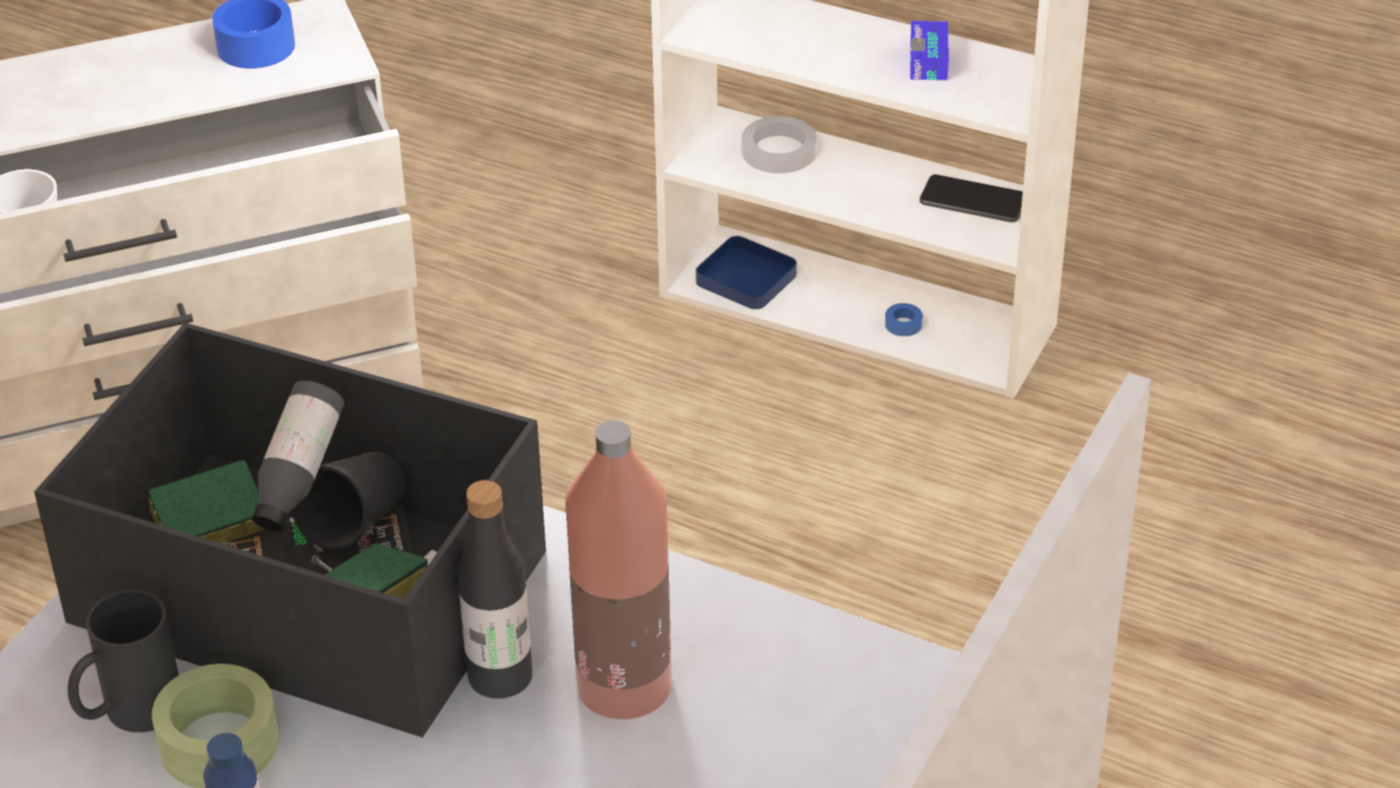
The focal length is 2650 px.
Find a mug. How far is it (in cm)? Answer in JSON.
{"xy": [126, 659], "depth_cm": 233.5}
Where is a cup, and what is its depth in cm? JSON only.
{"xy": [348, 499], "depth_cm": 255.7}
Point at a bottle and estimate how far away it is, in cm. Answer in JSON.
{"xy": [493, 600], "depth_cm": 234.0}
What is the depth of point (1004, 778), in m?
2.113
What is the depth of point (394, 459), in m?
2.565
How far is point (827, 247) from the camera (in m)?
4.056
